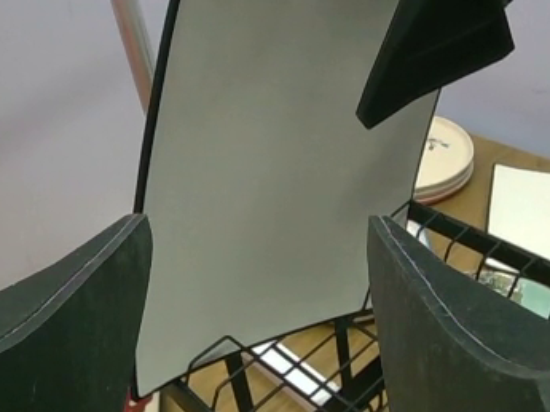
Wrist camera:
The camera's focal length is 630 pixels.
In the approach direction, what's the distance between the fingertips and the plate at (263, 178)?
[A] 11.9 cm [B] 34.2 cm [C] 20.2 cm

A

